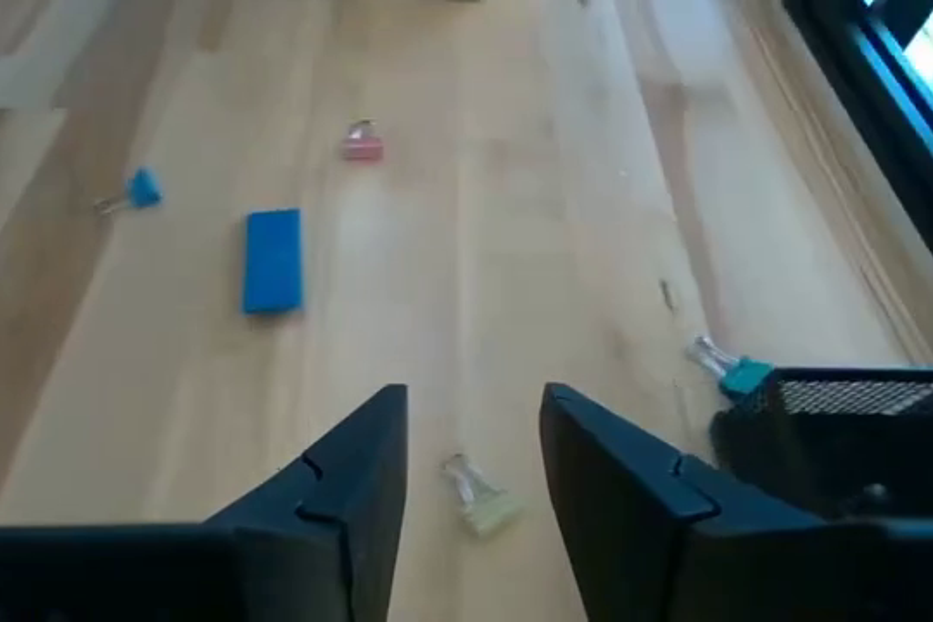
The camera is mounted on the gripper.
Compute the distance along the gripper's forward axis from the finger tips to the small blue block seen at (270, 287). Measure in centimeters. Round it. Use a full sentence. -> In the gripper's forward direction, the gap from the tips to the small blue block seen at (270, 287) measures 9 centimeters.
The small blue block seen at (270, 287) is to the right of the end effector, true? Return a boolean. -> false
